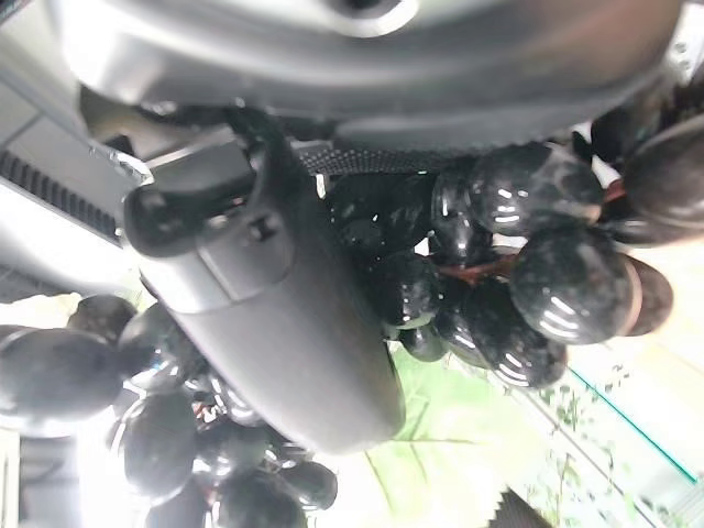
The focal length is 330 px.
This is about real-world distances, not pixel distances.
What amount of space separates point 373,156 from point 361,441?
78mm

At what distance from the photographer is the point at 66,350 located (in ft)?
0.241

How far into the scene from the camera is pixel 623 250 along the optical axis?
8.3cm

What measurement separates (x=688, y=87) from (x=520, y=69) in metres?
0.060

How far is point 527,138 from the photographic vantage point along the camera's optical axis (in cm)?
6.3

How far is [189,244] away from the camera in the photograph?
0.057m

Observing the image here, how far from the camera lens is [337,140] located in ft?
0.200

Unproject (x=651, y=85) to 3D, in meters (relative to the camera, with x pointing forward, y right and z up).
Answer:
(0.071, 0.065, 0.040)

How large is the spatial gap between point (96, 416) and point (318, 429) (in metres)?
0.054

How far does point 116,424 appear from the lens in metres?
0.091

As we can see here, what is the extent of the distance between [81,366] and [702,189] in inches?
5.32

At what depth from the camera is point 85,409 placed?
7.6 centimetres

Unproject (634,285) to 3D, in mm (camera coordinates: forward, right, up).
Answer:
(73, 62, -3)

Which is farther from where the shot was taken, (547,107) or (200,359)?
(200,359)

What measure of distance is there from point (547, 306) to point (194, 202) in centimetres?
7.5

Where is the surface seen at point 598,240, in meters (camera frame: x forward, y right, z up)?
(0.073, 0.054, 0.007)

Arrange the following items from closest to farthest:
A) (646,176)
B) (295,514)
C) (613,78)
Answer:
1. (613,78)
2. (646,176)
3. (295,514)

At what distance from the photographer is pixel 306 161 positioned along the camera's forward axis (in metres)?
0.077

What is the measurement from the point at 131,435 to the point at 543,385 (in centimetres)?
10.5

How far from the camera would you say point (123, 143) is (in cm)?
5.4

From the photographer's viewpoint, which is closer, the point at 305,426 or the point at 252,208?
the point at 252,208

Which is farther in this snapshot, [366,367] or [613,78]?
[366,367]

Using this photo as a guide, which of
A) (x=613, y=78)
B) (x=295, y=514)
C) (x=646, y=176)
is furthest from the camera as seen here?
(x=295, y=514)
